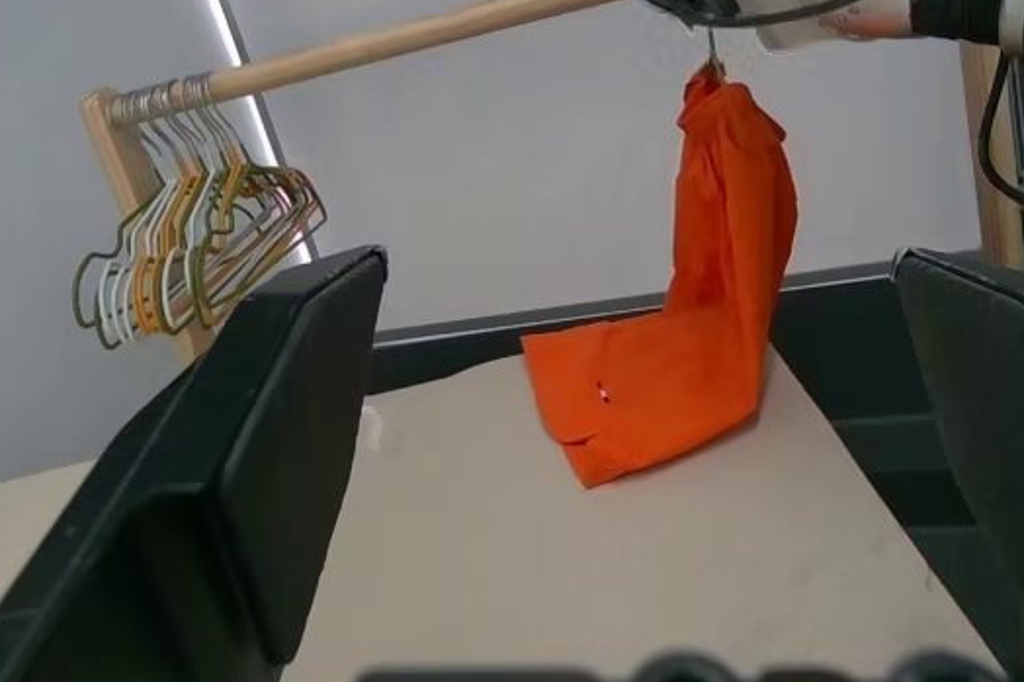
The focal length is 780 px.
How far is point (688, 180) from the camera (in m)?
0.65
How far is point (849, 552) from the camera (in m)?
0.40
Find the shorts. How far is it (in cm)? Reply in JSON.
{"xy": [696, 292], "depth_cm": 68.9}
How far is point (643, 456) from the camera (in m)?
0.54
